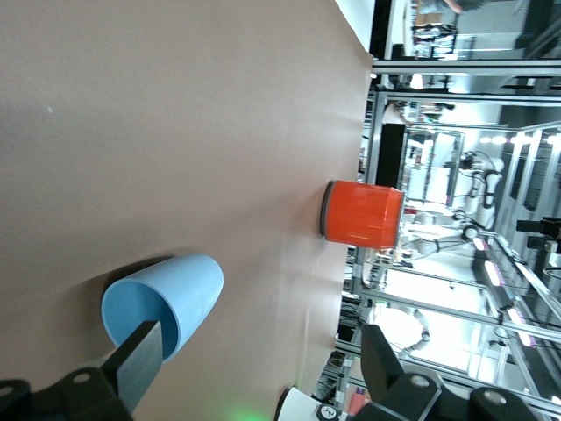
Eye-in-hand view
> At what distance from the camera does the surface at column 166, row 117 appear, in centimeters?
32.8
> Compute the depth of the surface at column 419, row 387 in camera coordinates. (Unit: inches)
4.2
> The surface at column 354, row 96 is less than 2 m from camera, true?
Yes
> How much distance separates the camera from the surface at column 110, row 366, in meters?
0.117
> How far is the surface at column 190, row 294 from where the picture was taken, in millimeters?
296
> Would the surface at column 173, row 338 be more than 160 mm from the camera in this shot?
Yes
